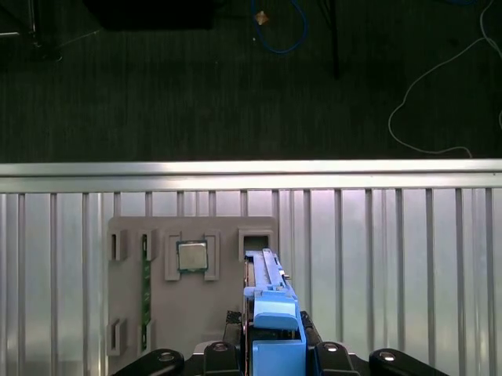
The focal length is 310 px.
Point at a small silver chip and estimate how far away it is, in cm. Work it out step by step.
Pixel: (192, 252)
Edges: (191, 241), (193, 272)
Apparent size = sqrt((193 - 191)^2 + (272 - 241)^2) = 31 px
Real size ≈ 3.6 cm
Depth = focal length * real size / apparent size = 310 * 3.6 / 31 = 36.0 cm
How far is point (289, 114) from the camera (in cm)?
121.7
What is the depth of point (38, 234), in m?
0.382
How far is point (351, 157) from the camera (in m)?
1.228
